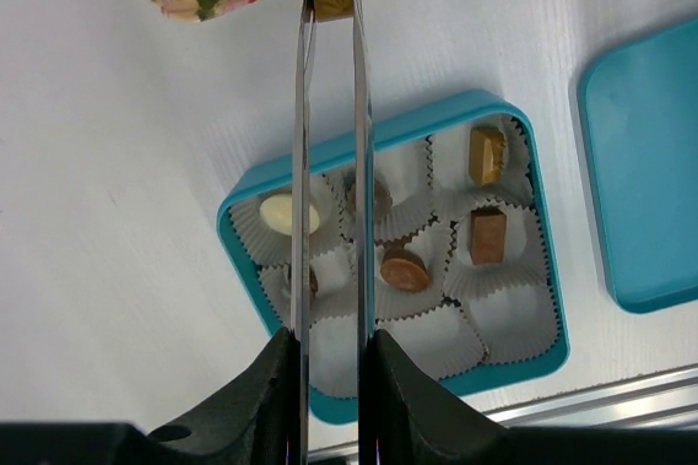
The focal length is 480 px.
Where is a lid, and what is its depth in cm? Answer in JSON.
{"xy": [656, 97], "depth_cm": 28.8}
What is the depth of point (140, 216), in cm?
34.1
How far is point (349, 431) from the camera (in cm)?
43.2
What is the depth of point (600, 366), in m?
0.385
